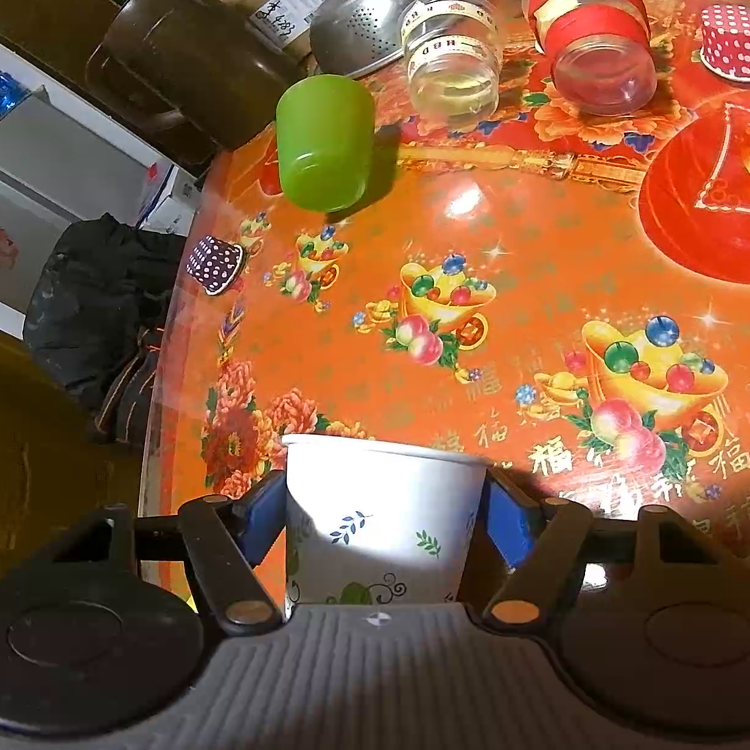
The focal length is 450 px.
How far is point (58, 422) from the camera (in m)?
1.536
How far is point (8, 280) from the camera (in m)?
1.159
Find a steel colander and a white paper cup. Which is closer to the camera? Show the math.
Steel colander: at (355, 31), depth: about 36.7 cm
White paper cup: at (378, 518), depth: about 10.6 cm
Compare the depths: 10.6 < 36.7
Answer: white paper cup
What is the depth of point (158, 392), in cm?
38.0
